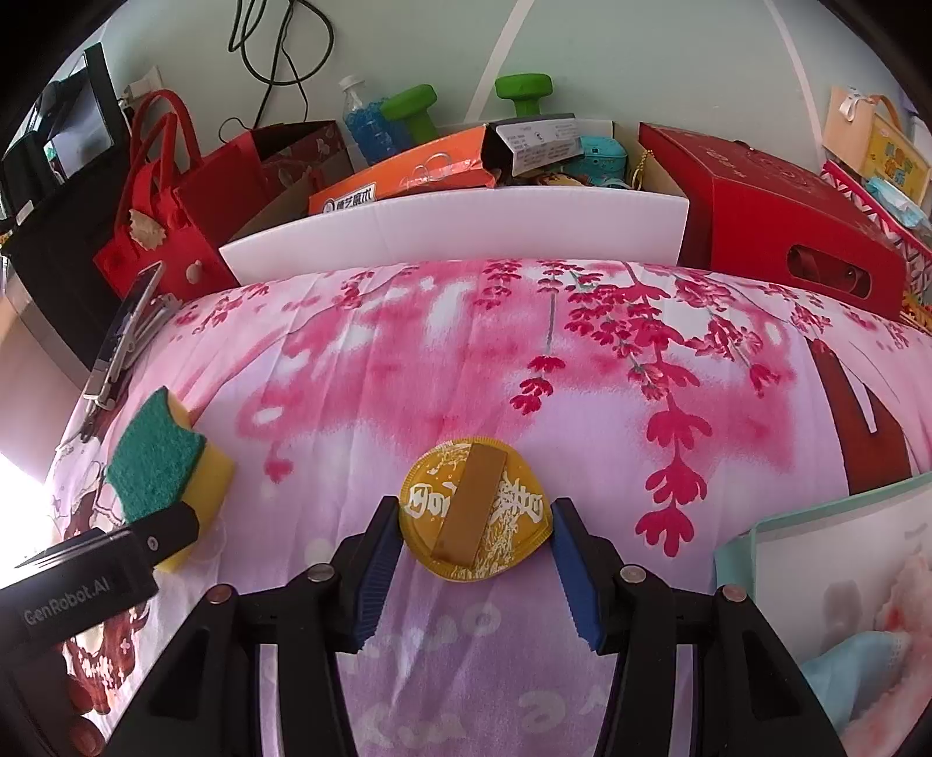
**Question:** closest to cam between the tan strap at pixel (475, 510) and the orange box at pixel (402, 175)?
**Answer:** the tan strap

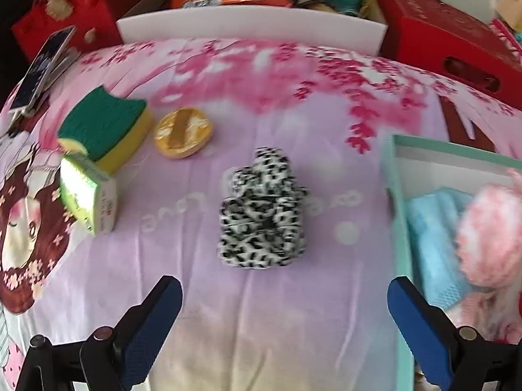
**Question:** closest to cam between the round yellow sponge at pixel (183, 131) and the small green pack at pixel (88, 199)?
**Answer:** the small green pack

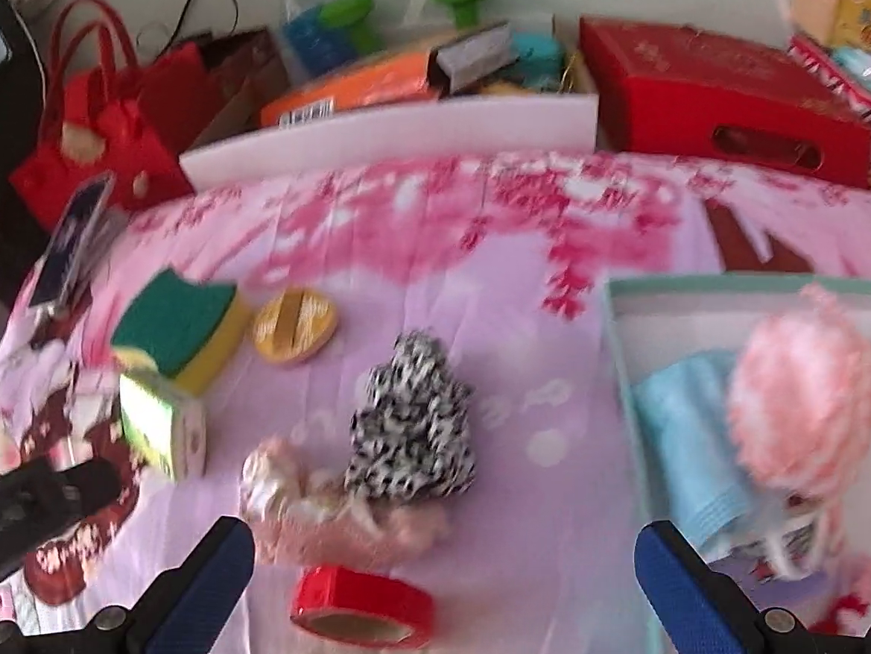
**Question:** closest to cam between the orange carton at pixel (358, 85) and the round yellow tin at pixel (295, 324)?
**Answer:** the round yellow tin

